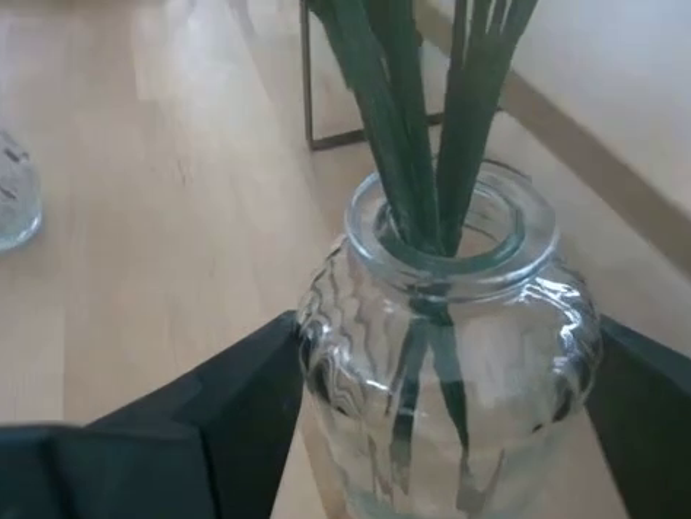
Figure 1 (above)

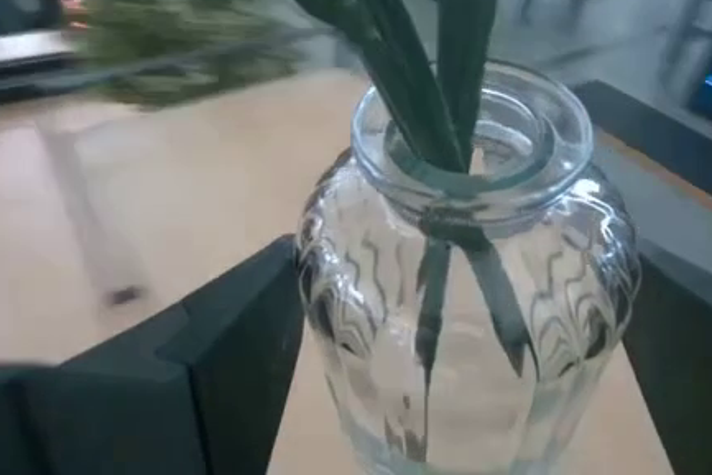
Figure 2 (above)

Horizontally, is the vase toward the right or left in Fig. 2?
Right

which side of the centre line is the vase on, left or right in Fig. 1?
Right

